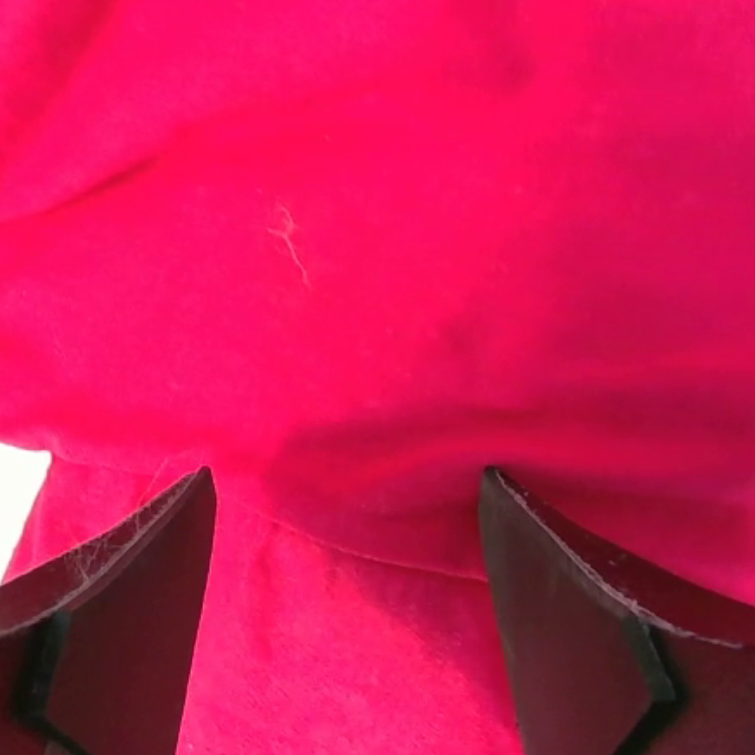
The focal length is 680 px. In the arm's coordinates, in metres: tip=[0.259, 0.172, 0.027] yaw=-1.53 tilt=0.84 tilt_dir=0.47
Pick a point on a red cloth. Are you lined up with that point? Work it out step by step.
Red cloth: at (345, 246)
Where the gripper would land if lowered vertically: (361, 482)
Offset right in the picture ~ -0.004 m
Offset up in the picture ~ 0.053 m
Picture right, in the arm's axes = (cos(yaw), sin(yaw)) = (cos(-1.53), sin(-1.53)) = (0.041, -0.999)
Picture up, in the arm's axes = (-sin(yaw), cos(yaw)) = (0.999, 0.041)
Move = offset right * picture right + offset up * picture up = -0.004 * (0.041, -0.999) + 0.053 * (0.999, 0.041) = (0.053, 0.006) m
Goal = tip + move = (0.259, 0.172) + (0.053, 0.006) = (0.312, 0.178) m
Distance to move = sqrt(0.053**2 + 0.006**2) = 0.053 m
Lined up (within 0.02 m)? 0.053 >= 0.02, so no
